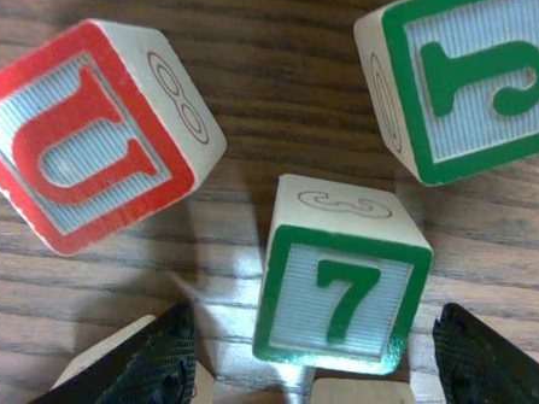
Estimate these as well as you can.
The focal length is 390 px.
### Across, is the pale numbered cube near x=349, y=247 bigger than 0.04 m?
nope

### What's the length of the vector from the red-lettered cube near x=86, y=128 to the pale numbered cube near x=349, y=247, in m? Number only.
0.047

### In this picture, how far from the camera is the pale numbered cube near x=349, y=247, in m? Number only.
0.070

